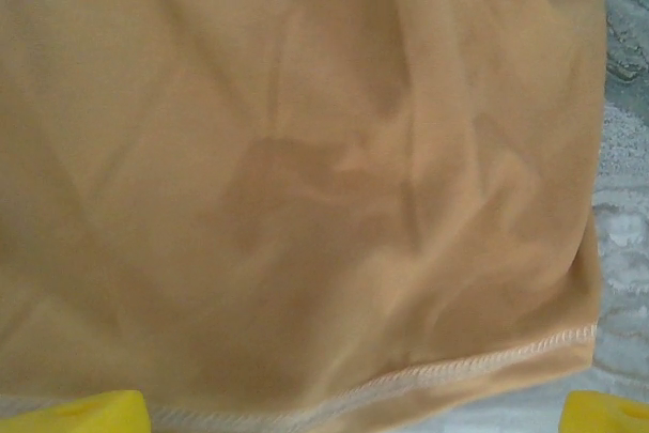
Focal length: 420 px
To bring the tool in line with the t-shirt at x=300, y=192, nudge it left.
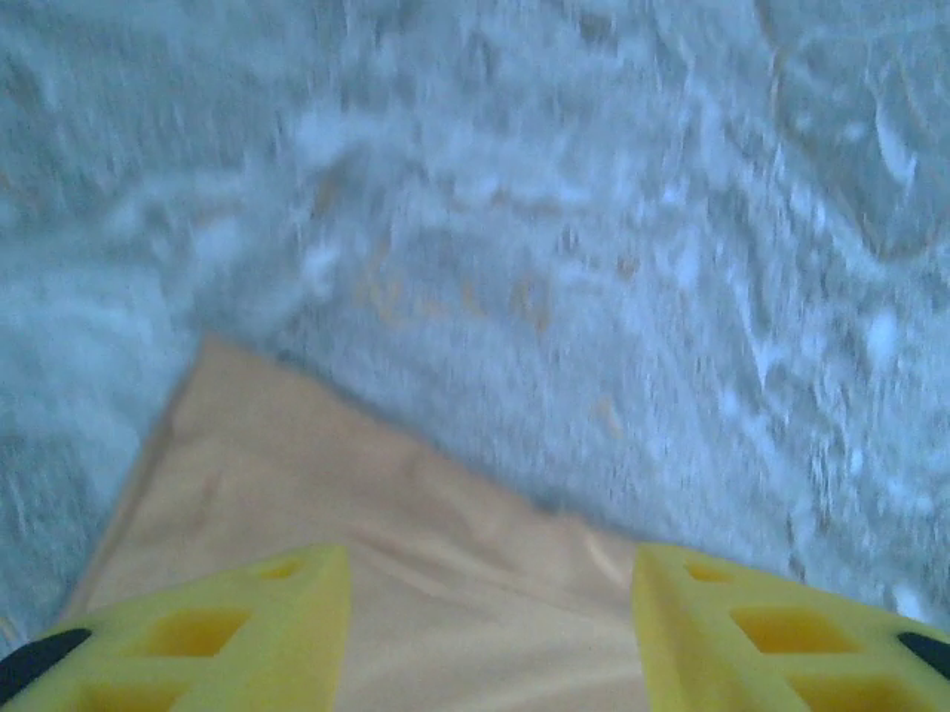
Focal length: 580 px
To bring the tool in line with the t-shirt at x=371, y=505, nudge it left.
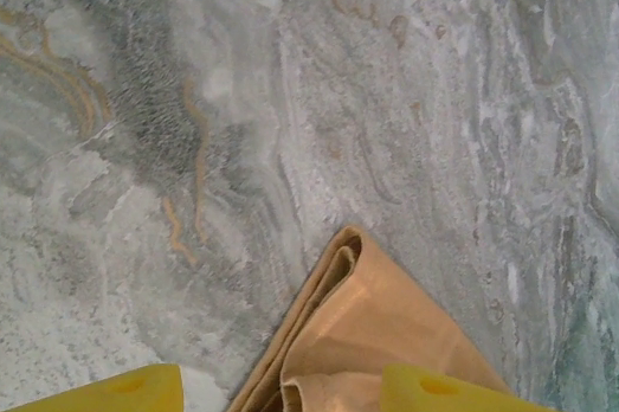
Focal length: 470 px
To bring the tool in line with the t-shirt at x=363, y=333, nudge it right.
